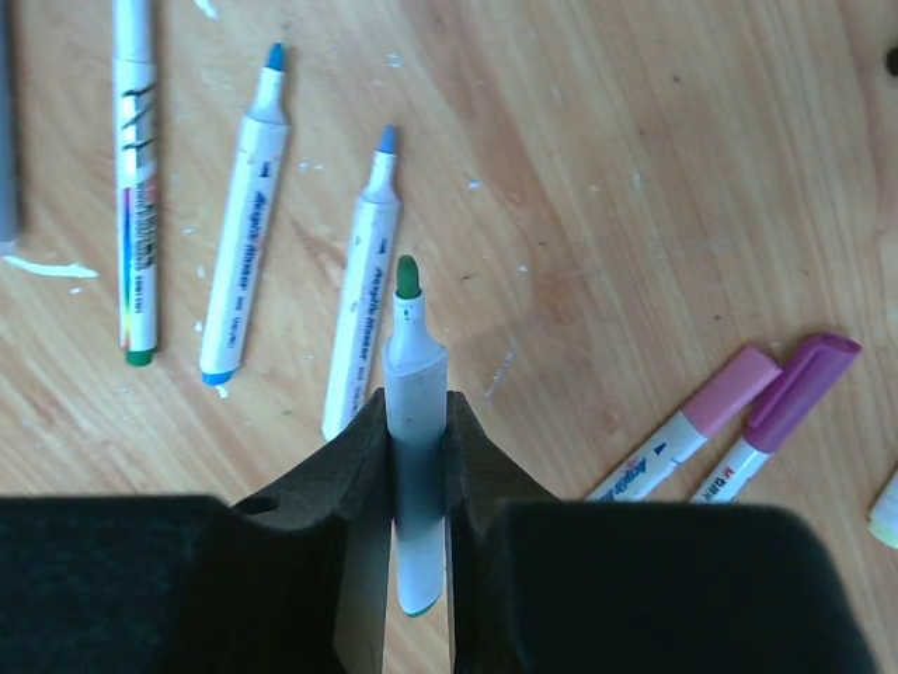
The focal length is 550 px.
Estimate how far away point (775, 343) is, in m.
0.168
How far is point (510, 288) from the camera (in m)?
0.171
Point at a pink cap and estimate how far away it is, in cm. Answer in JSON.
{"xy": [734, 386], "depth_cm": 16.7}
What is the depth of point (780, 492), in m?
0.192
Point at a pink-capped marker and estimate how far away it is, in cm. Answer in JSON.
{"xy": [824, 354], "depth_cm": 15.8}
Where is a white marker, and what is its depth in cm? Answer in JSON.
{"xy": [263, 127], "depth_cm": 15.0}
